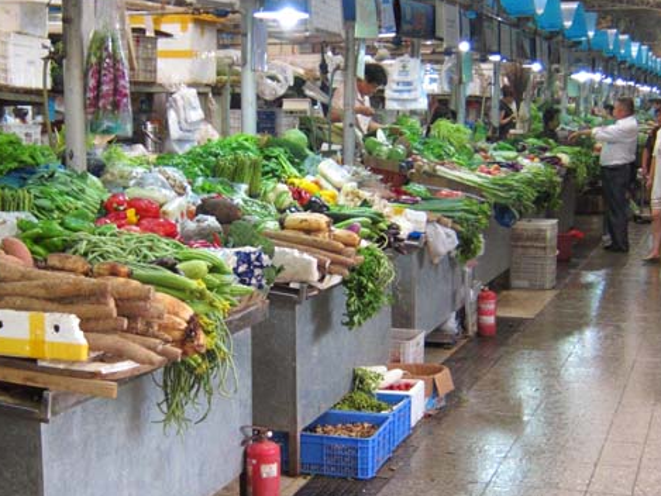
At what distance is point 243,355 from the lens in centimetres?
523

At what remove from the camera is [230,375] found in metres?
5.11

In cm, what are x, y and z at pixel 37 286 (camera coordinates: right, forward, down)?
(-97, 390, 13)

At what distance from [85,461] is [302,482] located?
84.6 inches

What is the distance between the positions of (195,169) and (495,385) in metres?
2.63

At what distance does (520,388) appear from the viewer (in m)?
7.95

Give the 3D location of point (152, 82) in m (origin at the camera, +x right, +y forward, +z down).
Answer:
(-1.67, 11.20, -1.55)

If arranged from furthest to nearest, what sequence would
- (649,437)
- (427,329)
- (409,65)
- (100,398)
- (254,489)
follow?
(409,65), (427,329), (649,437), (254,489), (100,398)

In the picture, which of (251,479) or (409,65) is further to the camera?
(409,65)

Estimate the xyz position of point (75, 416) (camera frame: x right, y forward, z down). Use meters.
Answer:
(-0.84, 3.85, 0.55)

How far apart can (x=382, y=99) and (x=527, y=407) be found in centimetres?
676

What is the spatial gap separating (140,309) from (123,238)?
69 cm

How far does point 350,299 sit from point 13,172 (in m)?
1.91

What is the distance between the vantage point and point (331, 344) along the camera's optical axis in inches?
245

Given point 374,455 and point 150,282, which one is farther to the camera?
point 374,455

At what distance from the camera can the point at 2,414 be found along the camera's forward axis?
3681 millimetres

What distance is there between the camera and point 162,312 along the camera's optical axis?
4030 millimetres

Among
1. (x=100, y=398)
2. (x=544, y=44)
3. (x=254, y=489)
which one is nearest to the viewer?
(x=100, y=398)

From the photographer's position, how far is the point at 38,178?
209 inches

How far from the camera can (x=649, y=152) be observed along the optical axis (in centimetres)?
1702

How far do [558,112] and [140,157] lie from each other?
1259 centimetres

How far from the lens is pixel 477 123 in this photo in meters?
15.5
